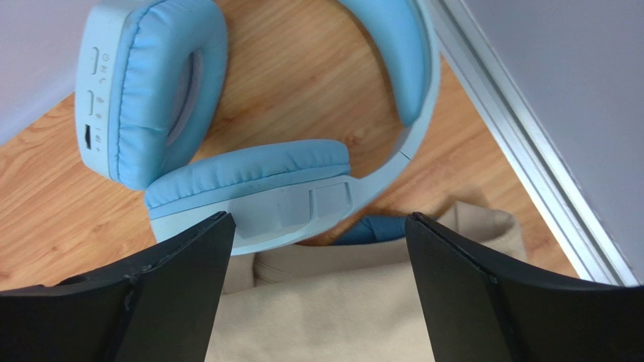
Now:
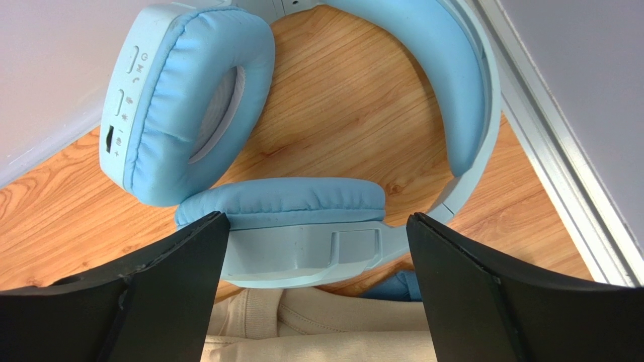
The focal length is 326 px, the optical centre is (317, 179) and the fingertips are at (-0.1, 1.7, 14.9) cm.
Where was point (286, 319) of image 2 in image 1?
[261, 274]
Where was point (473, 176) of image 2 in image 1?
[423, 124]
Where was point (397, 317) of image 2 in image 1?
[365, 257]
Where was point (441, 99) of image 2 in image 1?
[385, 55]
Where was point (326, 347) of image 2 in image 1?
[300, 289]
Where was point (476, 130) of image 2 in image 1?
[421, 82]
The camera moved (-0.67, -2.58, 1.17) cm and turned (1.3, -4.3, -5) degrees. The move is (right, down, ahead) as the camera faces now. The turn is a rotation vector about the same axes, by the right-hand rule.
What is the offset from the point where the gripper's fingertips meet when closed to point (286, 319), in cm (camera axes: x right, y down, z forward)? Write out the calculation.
Same point in image 1: (261, 274)
Lens distortion: small
Without the rotation = (261, 274) rotated by (-1.3, 4.3, 5) degrees = (277, 277)
Disparity in y = 277 - 319 = -42 px
Pixels from centre = 277 - 179 = 98 px
Depth = (focal length * move down - pixels from centre * move ahead) / disparity = (326 * (-2.58) - 98 * 1.17) / (-42) = (-841.08 - 114.66) / (-42) = -955.74 / (-42) = 22.8 cm
Right of the camera = (x - centre x) * depth / focal length = (286 - 317) * 22.8 / 326 = -2.2 cm
Down from the camera = (y - centre y) * depth / focal length = (319 - 179) * 22.8 / 326 = 9.8 cm
From the fingertips = (right, down, depth) - fingertips = (-2.2, 9.8, 22.8) - (-0.1, 1.7, 14.9) = (-2.1, 8.1, 7.9) cm
Would closing now pinch that exact spot? no
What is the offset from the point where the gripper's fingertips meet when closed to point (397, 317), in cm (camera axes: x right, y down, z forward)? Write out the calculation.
Same point in image 1: (365, 257)
Lens distortion: small
Without the rotation = (365, 257) rotated by (-1.3, 4.3, 5) degrees = (383, 271)
Disparity in y = 271 - 317 = -46 px
Pixels from centre = 271 - 179 = 92 px
Depth = (focal length * move down - pixels from centre * move ahead) / disparity = (326 * (-2.58) - 92 * 1.17) / (-46) = (-841.08 - 107.64) / (-46) = -948.72 / (-46) = 20.6 cm
Right of the camera = (x - centre x) * depth / focal length = (397 - 317) * 20.6 / 326 = 5.1 cm
Down from the camera = (y - centre y) * depth / focal length = (317 - 179) * 20.6 / 326 = 8.7 cm
From the fingertips = (right, down, depth) - fingertips = (5.1, 8.7, 20.6) - (-0.1, 1.7, 14.9) = (5.2, 7.0, 5.7) cm
Would closing now pinch that exact spot? no
